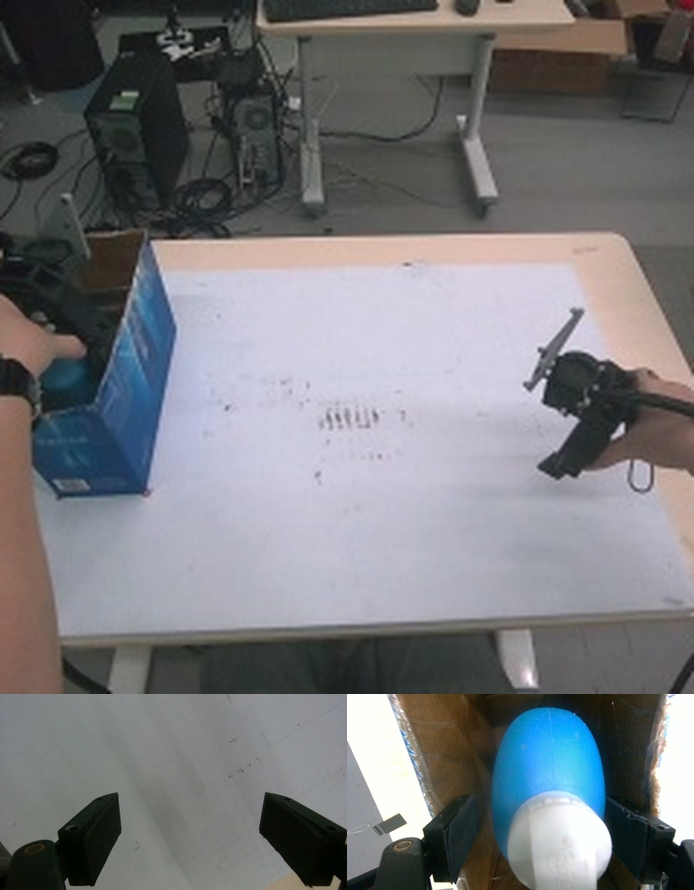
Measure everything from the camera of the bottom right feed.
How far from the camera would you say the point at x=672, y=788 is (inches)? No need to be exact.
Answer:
10 inches
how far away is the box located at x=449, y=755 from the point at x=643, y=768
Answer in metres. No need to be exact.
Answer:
0.10 metres
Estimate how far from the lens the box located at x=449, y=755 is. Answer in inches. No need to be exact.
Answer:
4 inches
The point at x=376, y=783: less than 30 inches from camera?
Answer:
Yes
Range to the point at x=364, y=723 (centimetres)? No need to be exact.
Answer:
24 centimetres
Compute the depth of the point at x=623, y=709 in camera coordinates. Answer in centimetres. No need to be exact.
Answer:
9 centimetres
